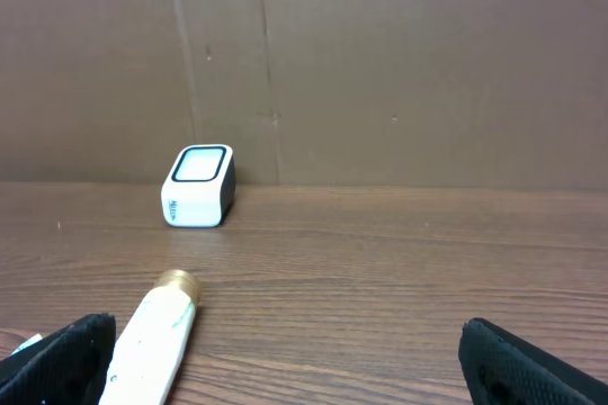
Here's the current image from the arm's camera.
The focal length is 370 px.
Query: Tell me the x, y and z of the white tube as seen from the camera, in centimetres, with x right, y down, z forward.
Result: (-11.0, 11.3, 29.9)
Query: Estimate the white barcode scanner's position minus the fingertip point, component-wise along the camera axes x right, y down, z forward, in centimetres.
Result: (-12.6, -5.6, 42.8)
